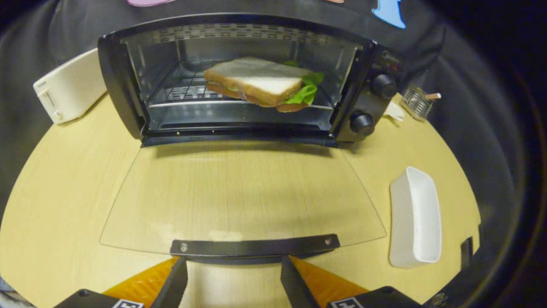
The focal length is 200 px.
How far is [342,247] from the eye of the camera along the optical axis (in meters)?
0.17

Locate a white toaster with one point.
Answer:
(70, 86)

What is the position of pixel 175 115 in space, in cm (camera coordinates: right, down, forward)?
(-12.3, -6.1, 22.7)

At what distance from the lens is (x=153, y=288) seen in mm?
67

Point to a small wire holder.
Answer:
(416, 102)

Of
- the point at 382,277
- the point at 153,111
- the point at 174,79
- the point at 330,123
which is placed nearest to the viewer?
the point at 382,277

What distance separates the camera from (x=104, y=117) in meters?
0.30

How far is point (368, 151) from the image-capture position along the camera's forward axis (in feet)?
1.02

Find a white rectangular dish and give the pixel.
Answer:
(415,217)

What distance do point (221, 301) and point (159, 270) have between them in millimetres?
65

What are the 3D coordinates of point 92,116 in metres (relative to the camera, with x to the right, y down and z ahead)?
(-0.393, -0.123, 0.299)

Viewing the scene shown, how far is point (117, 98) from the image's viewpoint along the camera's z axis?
0.529 ft

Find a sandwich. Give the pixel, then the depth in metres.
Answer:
(263, 82), 0.201 metres

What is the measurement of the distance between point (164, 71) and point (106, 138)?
0.16 meters

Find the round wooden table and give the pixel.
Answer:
(51, 198)

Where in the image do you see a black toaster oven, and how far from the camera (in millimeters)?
(365, 98), 218 millimeters

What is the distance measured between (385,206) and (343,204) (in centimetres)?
6.9

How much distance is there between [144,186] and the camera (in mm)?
190

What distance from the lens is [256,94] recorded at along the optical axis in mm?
196

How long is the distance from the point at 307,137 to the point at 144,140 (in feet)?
0.69

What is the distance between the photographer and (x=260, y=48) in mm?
347

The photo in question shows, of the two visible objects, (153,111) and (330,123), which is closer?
(153,111)
